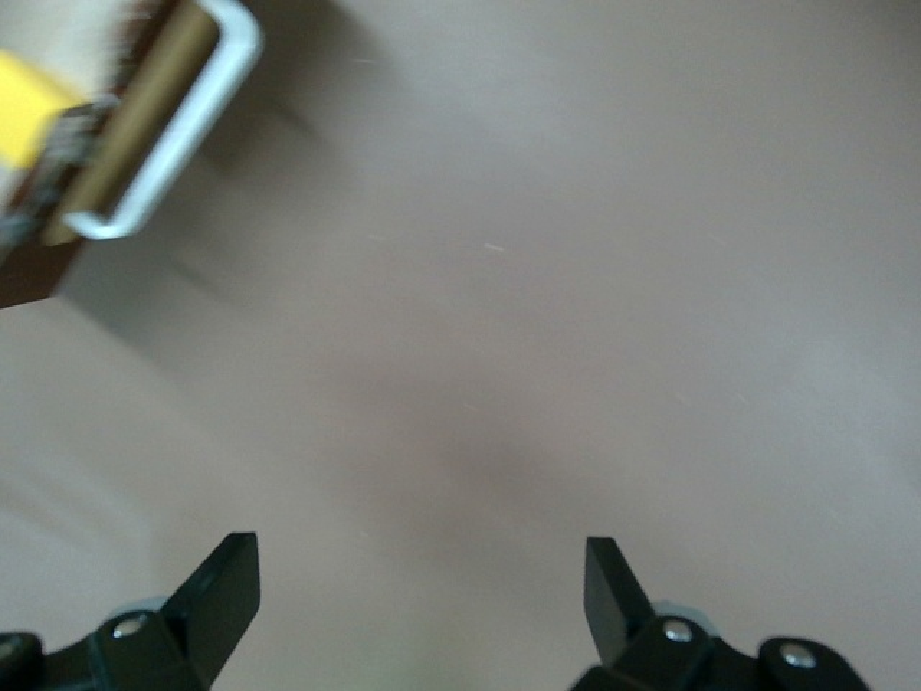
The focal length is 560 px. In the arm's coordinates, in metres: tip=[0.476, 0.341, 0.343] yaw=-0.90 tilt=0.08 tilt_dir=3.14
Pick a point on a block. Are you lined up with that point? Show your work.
Block: at (36, 92)
Spot straight below the gripper: (468, 344)
Error right in the image ≈ -0.242 m
Error up in the image ≈ 0.178 m
Image right, in the arm's axes = (cos(yaw), sin(yaw)) = (cos(-0.90), sin(-0.90)) = (0.622, -0.783)
Image up, in the arm's axes = (-sin(yaw), cos(yaw)) = (0.783, 0.622)
Move = error right × image right + error up × image up = -0.242 × (0.622, -0.783) + 0.178 × (0.783, 0.622) = (-0.011, 0.300) m
Goal = tip + move = (0.476, 0.341) + (-0.011, 0.300) = (0.465, 0.641) m
Length of the move = √((-0.011)² + 0.300²) = 0.300 m
Lined up (within 0.02 m)? 0.300 ≥ 0.02, so no
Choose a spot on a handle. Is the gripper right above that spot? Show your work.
Handle: at (173, 137)
Spot straight below the gripper: (468, 344)
Error right in the image ≈ -0.174 m
Error up in the image ≈ 0.156 m
Image right, in the arm's axes = (cos(yaw), sin(yaw)) = (cos(-0.90), sin(-0.90)) = (0.622, -0.783)
Image up, in the arm's axes = (-sin(yaw), cos(yaw)) = (0.783, 0.622)
Move = error right × image right + error up × image up = -0.174 × (0.622, -0.783) + 0.156 × (0.783, 0.622) = (0.014, 0.233) m
Goal = tip + move = (0.476, 0.341) + (0.014, 0.233) = (0.490, 0.574) m
Length of the move = √(0.014² + 0.233²) = 0.233 m
Lined up (within 0.02 m)? 0.233 ≥ 0.02, so no
